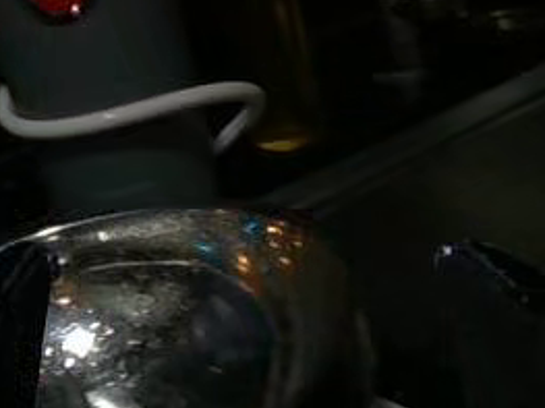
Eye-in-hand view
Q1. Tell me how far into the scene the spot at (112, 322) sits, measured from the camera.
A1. 27.0 cm

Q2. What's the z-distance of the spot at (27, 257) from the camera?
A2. 9.9 cm

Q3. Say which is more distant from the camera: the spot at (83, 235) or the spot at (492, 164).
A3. the spot at (492, 164)

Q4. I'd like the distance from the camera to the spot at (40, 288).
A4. 10.2 cm

